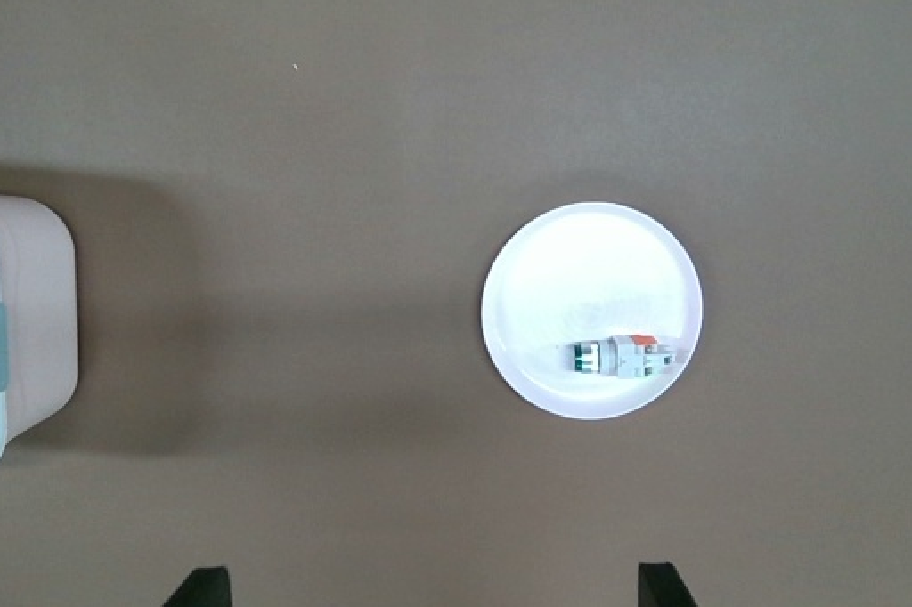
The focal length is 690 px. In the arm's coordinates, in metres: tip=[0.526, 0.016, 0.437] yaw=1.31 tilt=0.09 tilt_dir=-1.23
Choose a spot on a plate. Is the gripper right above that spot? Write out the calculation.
Plate: at (576, 262)
Where the gripper would land: (500, 313)
Gap right in the image ≈ 0.063 m
Gap up in the image ≈ 0.043 m
Image right, in the arm's axes = (cos(yaw), sin(yaw)) = (cos(1.31), sin(1.31)) = (0.258, 0.966)
Image up, in the arm's axes = (-sin(yaw), cos(yaw)) = (-0.966, 0.258)
Move = gap right × image right + gap up × image up = 0.063 × (0.258, 0.966) + 0.043 × (-0.966, 0.258) = (-0.025, 0.072) m
New position = tip + move = (0.526, 0.016) + (-0.025, 0.072) = (0.501, 0.088) m
Distance to move = √((-0.025)² + 0.072²) = 0.076 m
Lined up (within 0.02 m)? 0.076 ≥ 0.02, so no
